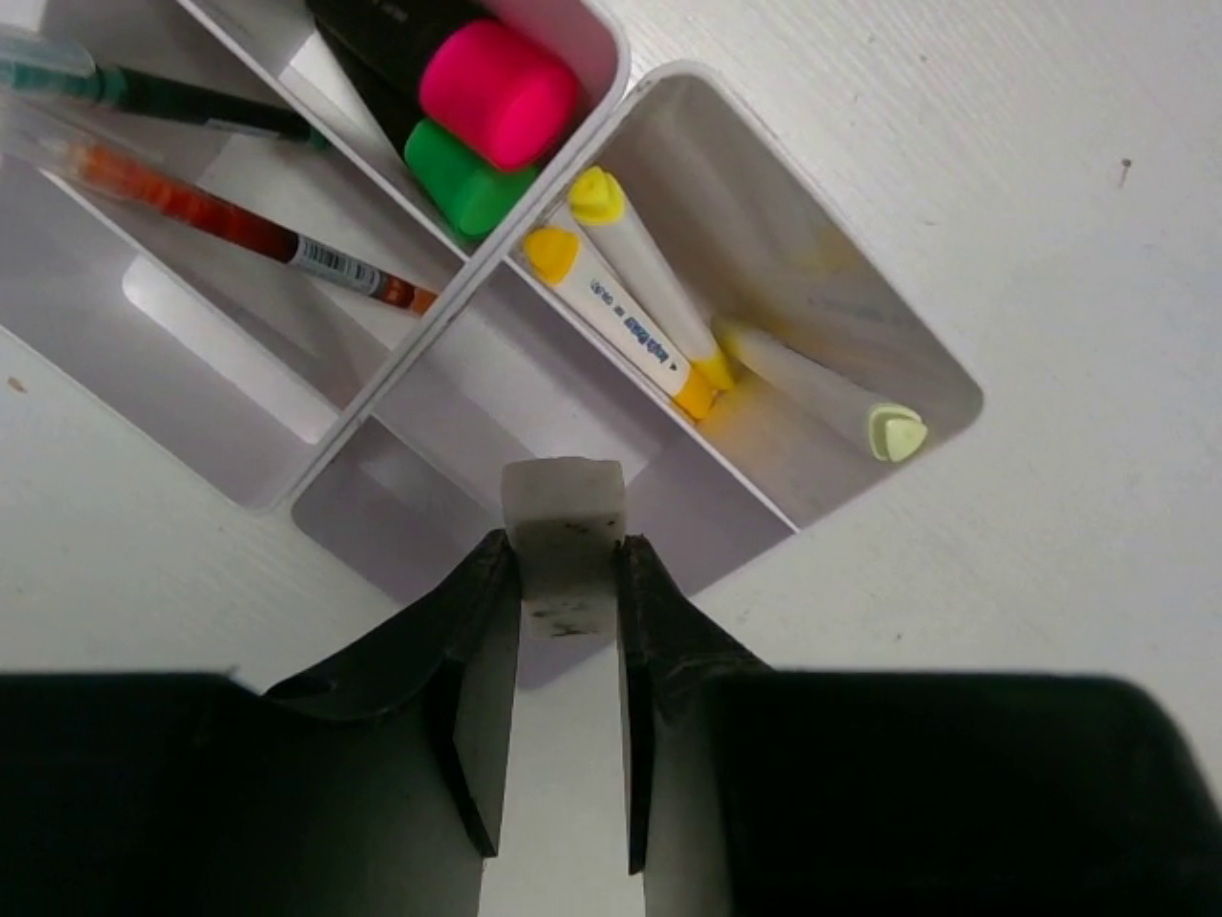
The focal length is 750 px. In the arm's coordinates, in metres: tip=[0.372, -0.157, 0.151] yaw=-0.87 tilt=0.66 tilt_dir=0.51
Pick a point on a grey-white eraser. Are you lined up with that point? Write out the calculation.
Grey-white eraser: pixel (562, 535)
Where the gripper would land, going straight down: (569, 550)
Gap right in the image ≈ -0.003 m
Gap up in the image ≈ 0.008 m
Image right, in the arm's axes = (cos(yaw), sin(yaw)) = (cos(-0.87), sin(-0.87)) = (0.645, -0.764)
Image up, in the arm's axes = (-sin(yaw), cos(yaw)) = (0.764, 0.645)
Move = gap right × image right + gap up × image up = -0.003 × (0.645, -0.764) + 0.008 × (0.764, 0.645) = (0.004, 0.007) m
Target = tip + move = (0.372, -0.157) + (0.004, 0.007) = (0.376, -0.150) m
Distance to move = √(0.004² + 0.007²) = 0.008 m
Lined up (within 0.02 m)? 0.008 < 0.02, so yes
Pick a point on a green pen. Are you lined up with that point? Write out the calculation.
Green pen: pixel (153, 92)
Where the gripper would land, going straight down: (569, 550)
Gap right in the image ≈ -0.090 m
Gap up in the image ≈ 0.095 m
Image right, in the arm's axes = (cos(yaw), sin(yaw)) = (cos(-0.87), sin(-0.87)) = (0.645, -0.764)
Image up, in the arm's axes = (-sin(yaw), cos(yaw)) = (0.764, 0.645)
Move = gap right × image right + gap up × image up = -0.090 × (0.645, -0.764) + 0.095 × (0.764, 0.645) = (0.015, 0.130) m
Target = tip + move = (0.372, -0.157) + (0.015, 0.130) = (0.387, -0.027) m
Distance to move = √(0.015² + 0.130²) = 0.131 m
Lined up (within 0.02 m)? 0.131 ≥ 0.02, so no
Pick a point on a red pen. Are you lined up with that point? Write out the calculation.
Red pen: pixel (249, 220)
Where the gripper would land, going straight down: (569, 550)
Gap right in the image ≈ -0.076 m
Gap up in the image ≈ 0.068 m
Image right, in the arm's axes = (cos(yaw), sin(yaw)) = (cos(-0.87), sin(-0.87)) = (0.645, -0.764)
Image up, in the arm's axes = (-sin(yaw), cos(yaw)) = (0.764, 0.645)
Move = gap right × image right + gap up × image up = -0.076 × (0.645, -0.764) + 0.068 × (0.764, 0.645) = (0.003, 0.102) m
Target = tip + move = (0.372, -0.157) + (0.003, 0.102) = (0.375, -0.055) m
Distance to move = √(0.003² + 0.102²) = 0.102 m
Lined up (within 0.02 m)? 0.102 ≥ 0.02, so no
